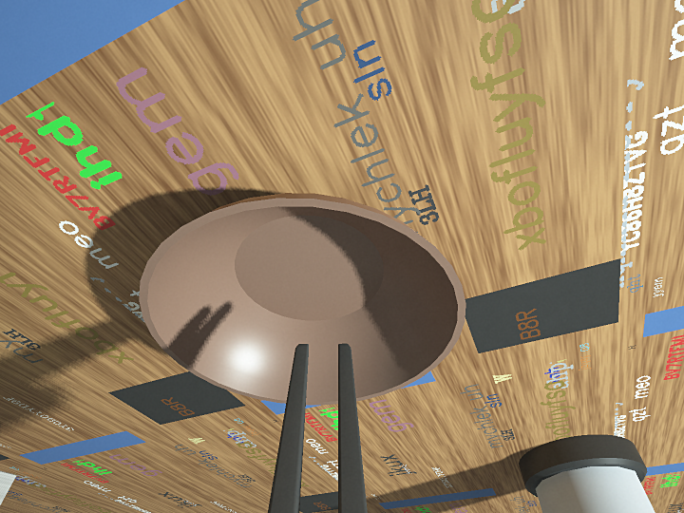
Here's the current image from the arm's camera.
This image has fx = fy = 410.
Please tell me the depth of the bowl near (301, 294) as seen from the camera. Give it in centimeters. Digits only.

19.7

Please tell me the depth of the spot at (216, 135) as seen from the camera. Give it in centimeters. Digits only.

14.6

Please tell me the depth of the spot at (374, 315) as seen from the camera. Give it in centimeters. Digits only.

20.2

